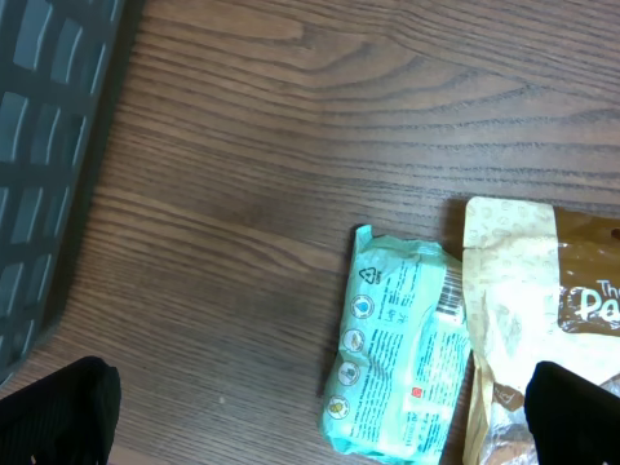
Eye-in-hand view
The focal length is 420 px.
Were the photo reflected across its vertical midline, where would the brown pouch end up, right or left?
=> left
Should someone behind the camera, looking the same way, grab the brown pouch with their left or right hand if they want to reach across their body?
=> left
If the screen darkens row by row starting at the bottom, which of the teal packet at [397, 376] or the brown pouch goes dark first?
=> the teal packet
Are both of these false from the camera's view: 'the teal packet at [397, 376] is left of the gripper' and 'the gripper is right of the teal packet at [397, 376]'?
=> yes
